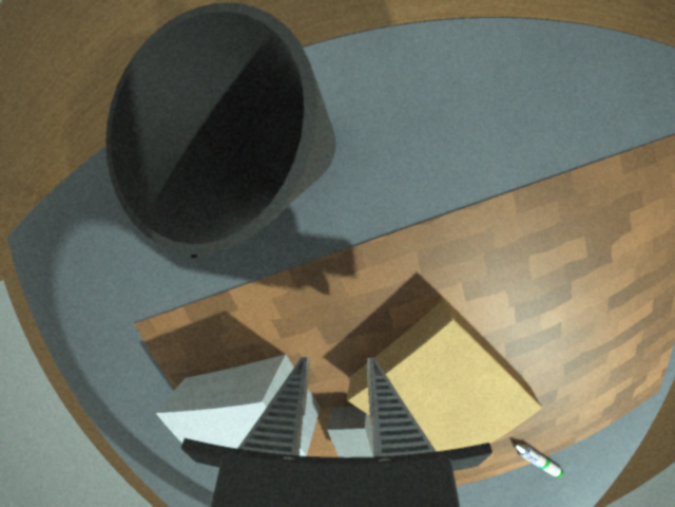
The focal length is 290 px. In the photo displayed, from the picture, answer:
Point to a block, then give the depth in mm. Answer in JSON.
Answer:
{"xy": [350, 432], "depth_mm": 183}

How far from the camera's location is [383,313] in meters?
0.178

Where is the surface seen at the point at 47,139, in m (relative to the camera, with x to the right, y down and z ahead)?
(-2.069, -0.810, 1.226)

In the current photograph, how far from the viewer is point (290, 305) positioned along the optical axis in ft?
0.610

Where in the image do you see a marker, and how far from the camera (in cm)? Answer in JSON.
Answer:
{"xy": [538, 459], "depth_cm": 19.1}

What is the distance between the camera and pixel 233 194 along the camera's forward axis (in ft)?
0.390

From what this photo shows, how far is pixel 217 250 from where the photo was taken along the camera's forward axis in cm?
7.2

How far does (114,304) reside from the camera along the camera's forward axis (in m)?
0.219

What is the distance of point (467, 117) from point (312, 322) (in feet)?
0.516

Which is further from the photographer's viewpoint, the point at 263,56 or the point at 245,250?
the point at 245,250

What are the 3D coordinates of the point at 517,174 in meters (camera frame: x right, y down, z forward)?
(0.105, -0.046, 0.143)

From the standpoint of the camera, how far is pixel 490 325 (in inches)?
6.71

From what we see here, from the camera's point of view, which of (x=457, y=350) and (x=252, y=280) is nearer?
(x=457, y=350)

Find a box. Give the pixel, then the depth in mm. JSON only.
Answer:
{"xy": [451, 381], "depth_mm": 156}

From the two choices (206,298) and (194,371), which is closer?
(206,298)

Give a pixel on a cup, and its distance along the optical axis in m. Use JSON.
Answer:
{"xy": [215, 128], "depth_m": 0.118}

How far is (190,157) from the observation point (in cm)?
10.6

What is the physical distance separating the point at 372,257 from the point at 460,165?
0.073m

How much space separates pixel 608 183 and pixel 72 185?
0.437 metres

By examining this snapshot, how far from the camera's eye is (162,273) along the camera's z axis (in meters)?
0.197

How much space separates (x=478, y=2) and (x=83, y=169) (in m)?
1.364
